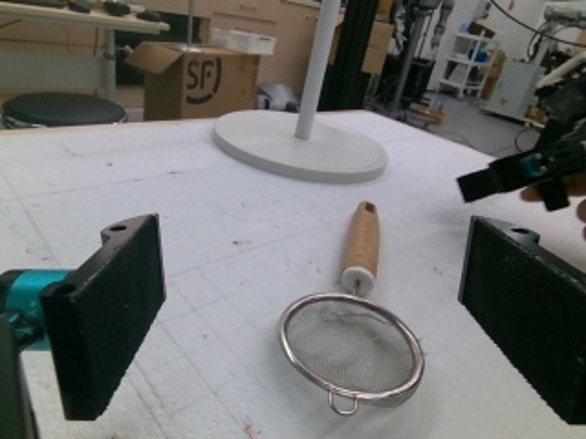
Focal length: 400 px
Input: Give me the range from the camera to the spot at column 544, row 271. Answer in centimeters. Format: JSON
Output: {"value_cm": 7.6}
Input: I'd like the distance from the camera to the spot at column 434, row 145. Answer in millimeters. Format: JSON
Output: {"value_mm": 620}
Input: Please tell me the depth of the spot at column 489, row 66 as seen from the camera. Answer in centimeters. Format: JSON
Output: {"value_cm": 465.8}
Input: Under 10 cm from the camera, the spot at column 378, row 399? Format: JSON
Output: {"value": false}
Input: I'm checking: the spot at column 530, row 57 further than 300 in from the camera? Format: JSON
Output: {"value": false}
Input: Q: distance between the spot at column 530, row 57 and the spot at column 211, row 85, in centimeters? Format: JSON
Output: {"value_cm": 393.0}
